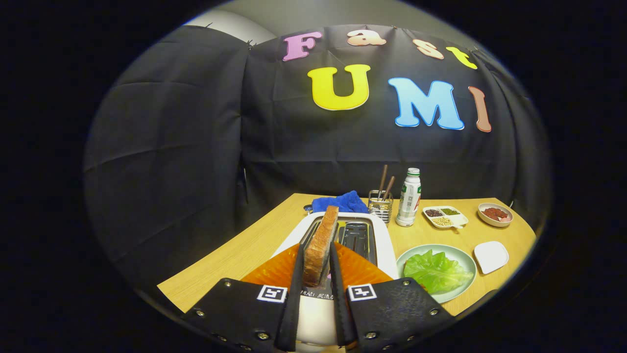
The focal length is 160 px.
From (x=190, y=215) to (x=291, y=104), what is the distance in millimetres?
817

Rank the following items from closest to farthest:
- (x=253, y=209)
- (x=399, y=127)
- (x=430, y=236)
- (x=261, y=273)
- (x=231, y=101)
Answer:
(x=261, y=273)
(x=430, y=236)
(x=399, y=127)
(x=231, y=101)
(x=253, y=209)

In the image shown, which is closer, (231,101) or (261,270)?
(261,270)

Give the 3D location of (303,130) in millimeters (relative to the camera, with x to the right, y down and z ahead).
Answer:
(-70, -291, 745)

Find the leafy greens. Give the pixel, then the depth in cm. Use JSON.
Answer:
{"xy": [436, 271], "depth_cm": 20.2}

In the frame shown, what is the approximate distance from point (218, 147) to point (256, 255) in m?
0.678

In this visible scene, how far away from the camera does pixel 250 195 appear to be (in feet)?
3.134

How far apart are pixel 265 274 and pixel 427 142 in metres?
0.777

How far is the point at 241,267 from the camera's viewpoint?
0.285 metres

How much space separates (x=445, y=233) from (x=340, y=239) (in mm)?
431

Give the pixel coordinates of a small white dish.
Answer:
[491,256]

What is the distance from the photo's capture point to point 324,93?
26.30 inches

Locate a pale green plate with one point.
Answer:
(458, 255)

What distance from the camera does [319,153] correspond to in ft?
2.474

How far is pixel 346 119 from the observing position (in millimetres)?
677

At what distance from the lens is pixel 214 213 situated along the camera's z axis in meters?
0.724

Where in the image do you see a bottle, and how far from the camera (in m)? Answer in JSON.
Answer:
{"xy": [409, 197], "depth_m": 0.421}

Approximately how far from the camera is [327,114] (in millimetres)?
693

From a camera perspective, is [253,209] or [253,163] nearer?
[253,163]

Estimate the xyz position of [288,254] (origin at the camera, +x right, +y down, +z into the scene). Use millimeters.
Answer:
(-24, 66, 115)

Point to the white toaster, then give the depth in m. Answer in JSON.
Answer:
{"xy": [387, 245], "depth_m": 0.148}

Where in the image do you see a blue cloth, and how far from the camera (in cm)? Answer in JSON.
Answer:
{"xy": [341, 201], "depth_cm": 50.1}

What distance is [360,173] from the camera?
2.365 ft
